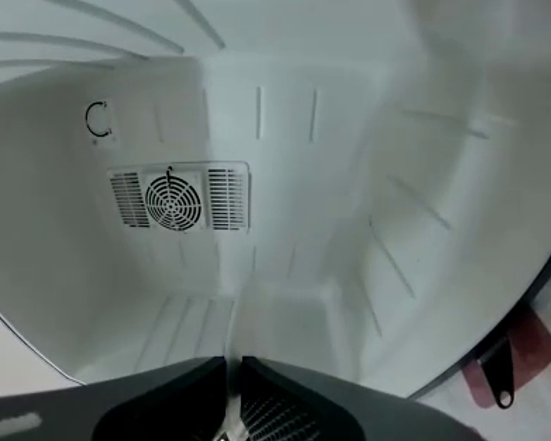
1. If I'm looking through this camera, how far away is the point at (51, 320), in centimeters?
Estimated at 16.0 cm.
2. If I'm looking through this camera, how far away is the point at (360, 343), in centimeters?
Estimated at 23.7 cm.
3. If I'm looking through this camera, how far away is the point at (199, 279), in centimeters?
Estimated at 34.1 cm.
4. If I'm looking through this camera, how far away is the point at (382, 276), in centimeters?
Estimated at 22.0 cm.
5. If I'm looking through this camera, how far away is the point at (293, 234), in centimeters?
Estimated at 30.7 cm.
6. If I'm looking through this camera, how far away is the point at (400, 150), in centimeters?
Estimated at 20.0 cm.
